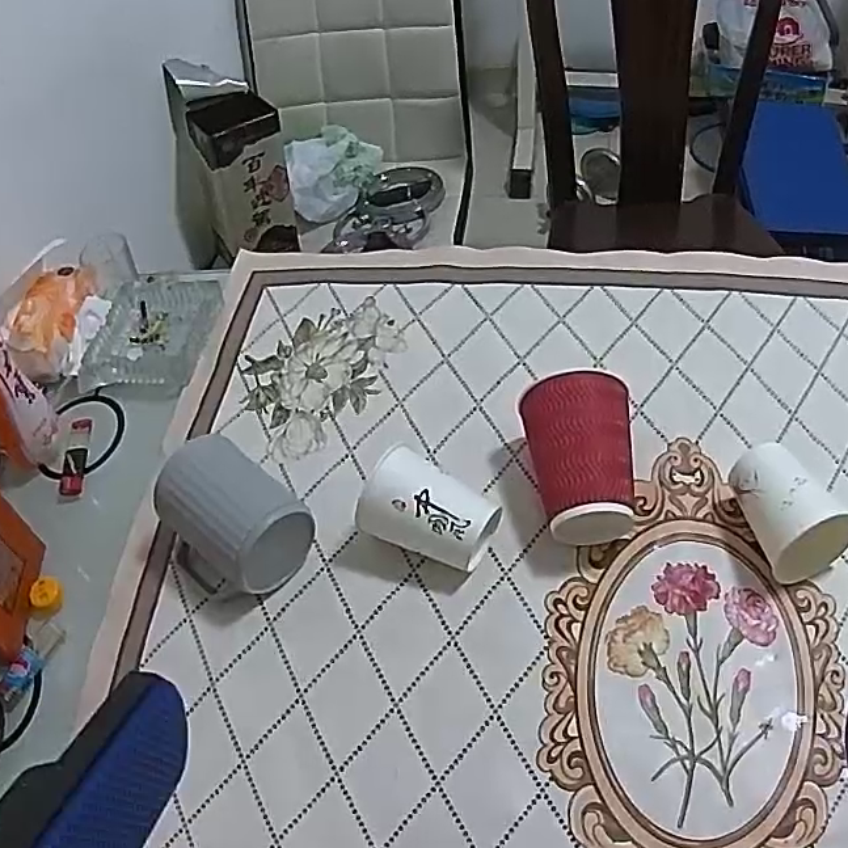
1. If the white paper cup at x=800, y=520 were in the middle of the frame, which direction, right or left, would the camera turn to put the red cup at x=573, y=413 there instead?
Left
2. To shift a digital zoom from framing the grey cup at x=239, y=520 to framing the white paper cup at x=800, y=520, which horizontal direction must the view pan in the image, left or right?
Right
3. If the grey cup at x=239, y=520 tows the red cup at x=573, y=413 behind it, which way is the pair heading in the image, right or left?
Left
